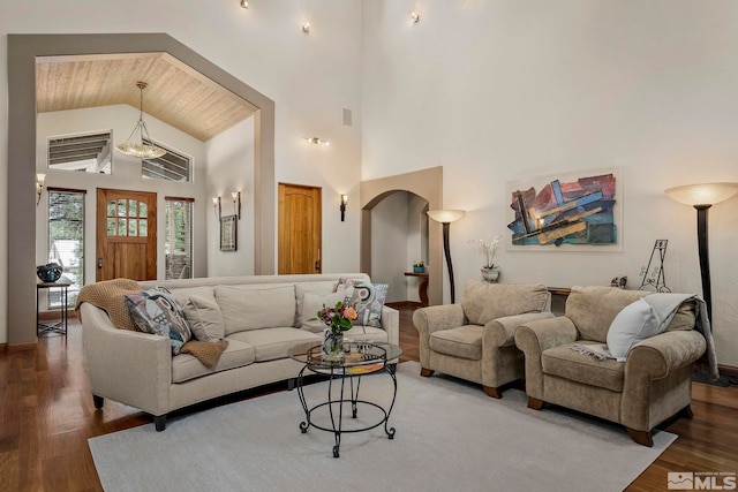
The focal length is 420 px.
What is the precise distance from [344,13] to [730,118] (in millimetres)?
6051

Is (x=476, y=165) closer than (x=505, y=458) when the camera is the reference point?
No

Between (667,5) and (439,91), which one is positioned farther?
(439,91)

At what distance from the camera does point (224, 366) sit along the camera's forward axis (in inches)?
120

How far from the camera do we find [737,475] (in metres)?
2.19

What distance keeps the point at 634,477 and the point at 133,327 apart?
3.18 metres

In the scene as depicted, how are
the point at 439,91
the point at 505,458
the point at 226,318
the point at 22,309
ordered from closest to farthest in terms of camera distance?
the point at 505,458
the point at 226,318
the point at 22,309
the point at 439,91

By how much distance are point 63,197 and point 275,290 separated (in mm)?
5645

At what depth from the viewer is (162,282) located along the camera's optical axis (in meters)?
3.60

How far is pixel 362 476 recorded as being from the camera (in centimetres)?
214

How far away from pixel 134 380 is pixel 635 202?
4.74 metres

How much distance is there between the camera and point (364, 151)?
773cm

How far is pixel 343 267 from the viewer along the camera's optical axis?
7.57 meters

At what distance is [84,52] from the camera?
507cm

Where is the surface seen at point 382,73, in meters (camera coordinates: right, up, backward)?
(0.23, 3.01, -7.36)

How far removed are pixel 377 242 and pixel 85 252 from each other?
5.20 meters

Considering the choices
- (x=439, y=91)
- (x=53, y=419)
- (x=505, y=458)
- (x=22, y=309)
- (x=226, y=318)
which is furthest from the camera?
(x=439, y=91)

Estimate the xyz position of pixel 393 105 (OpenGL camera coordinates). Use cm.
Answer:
(42, 237, -712)

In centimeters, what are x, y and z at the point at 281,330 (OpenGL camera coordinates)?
(-77, -75, -375)

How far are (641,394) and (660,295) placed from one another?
838 millimetres

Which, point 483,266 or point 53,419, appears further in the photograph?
point 483,266

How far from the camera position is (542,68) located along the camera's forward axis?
511cm

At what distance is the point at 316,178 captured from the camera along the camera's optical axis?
283 inches
